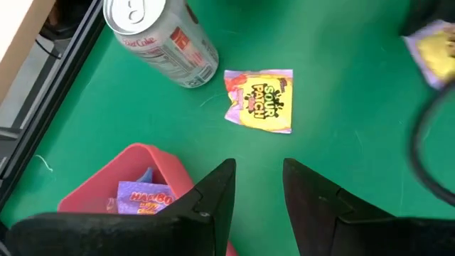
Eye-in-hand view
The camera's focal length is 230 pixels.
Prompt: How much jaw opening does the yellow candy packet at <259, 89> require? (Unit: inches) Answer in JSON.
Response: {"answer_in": 2.6}

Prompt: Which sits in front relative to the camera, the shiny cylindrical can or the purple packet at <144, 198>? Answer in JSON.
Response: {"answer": "shiny cylindrical can"}

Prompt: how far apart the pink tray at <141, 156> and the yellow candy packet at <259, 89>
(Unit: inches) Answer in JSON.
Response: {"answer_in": 5.8}

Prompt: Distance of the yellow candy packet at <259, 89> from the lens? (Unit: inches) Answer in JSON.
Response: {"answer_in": 10.0}

